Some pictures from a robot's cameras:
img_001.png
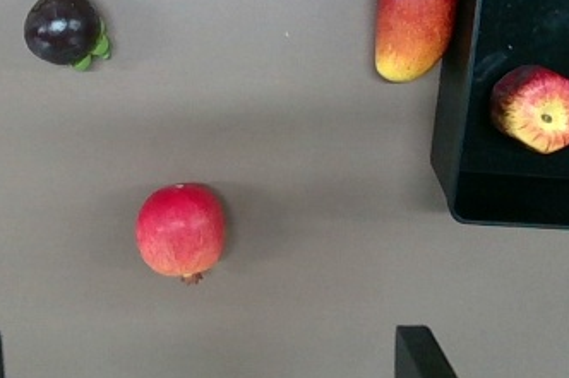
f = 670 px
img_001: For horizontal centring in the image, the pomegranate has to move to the right.
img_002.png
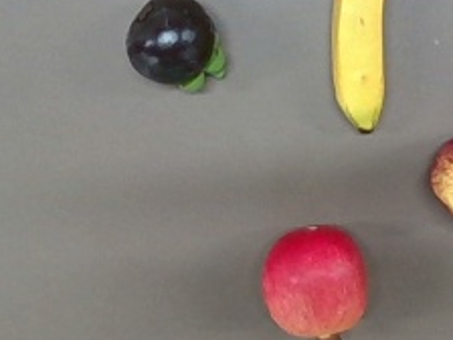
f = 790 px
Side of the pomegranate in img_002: right.
